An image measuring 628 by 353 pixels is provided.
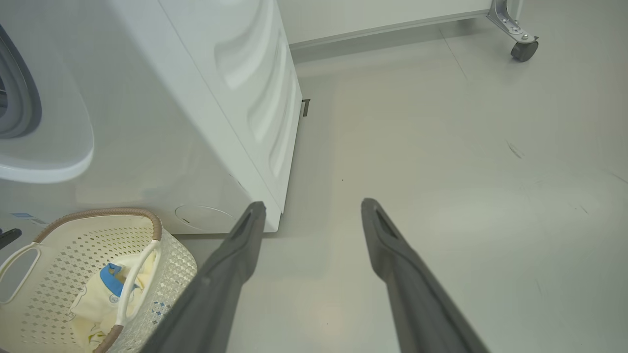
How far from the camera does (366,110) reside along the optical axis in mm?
625

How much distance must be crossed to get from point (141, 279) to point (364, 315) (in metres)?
0.33

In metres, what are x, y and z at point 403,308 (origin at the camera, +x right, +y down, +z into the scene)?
(0.025, 0.037, 0.065)

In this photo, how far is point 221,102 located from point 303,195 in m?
0.27

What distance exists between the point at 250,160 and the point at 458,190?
372mm

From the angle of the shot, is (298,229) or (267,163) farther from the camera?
(298,229)

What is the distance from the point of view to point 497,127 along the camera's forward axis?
0.50 m

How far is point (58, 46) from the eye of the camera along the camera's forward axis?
17.7 centimetres

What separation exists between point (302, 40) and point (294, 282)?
0.66m

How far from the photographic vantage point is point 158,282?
13.47 inches

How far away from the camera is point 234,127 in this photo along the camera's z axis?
31.2cm

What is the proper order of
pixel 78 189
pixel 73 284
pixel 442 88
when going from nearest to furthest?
pixel 78 189 < pixel 73 284 < pixel 442 88

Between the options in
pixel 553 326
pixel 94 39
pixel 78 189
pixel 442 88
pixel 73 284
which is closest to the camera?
pixel 94 39

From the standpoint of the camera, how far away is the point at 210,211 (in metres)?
0.38

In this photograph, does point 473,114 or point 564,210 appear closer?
point 564,210

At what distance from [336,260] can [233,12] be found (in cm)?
40.8

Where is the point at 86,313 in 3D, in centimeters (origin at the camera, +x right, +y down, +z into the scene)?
(-40.6, 24.7, 40.2)

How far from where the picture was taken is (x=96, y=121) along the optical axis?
0.24 metres

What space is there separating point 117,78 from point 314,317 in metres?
0.38

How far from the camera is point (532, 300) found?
12.35 inches

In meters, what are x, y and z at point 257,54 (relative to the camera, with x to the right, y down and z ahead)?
(-0.094, -0.202, 0.397)

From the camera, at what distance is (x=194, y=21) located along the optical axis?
24.5 cm

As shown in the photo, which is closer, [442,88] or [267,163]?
[267,163]
